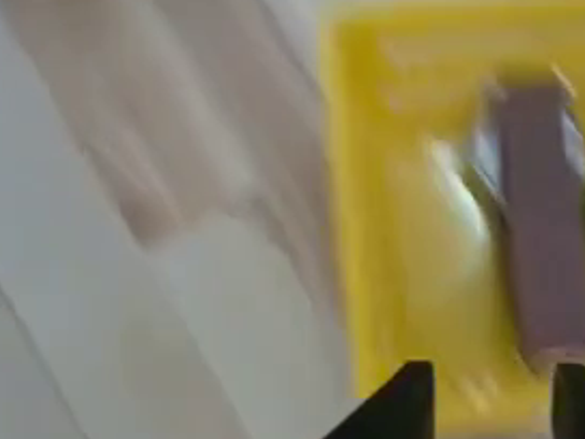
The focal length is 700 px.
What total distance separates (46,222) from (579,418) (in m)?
0.205

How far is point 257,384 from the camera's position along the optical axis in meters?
0.230

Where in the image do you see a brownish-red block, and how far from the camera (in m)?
[540, 224], 0.206 m

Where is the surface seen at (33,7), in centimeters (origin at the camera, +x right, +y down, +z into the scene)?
(-8.7, -7.2, 26.9)

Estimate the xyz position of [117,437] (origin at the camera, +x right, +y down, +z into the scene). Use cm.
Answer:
(-5.4, 7.0, 23.2)

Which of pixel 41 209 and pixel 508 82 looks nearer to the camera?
pixel 508 82

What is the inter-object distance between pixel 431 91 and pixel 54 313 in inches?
5.70

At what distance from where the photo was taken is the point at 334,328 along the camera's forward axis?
23.1 cm

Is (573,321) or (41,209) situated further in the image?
(41,209)

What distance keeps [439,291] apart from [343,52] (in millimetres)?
84

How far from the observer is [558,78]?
212 mm

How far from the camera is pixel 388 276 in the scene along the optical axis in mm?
227

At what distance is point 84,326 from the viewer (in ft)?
0.791

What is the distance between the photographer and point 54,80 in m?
0.262

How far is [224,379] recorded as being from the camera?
0.232m

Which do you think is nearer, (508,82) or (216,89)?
(508,82)

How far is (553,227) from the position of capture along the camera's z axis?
0.205 m

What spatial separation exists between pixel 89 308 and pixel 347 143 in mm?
110
